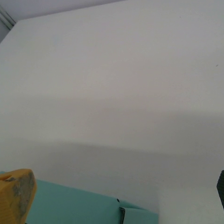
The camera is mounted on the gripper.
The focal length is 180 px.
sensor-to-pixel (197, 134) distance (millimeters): 239
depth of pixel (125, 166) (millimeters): 257
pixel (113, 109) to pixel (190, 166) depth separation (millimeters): 93
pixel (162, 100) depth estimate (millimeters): 287
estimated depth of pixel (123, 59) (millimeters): 372
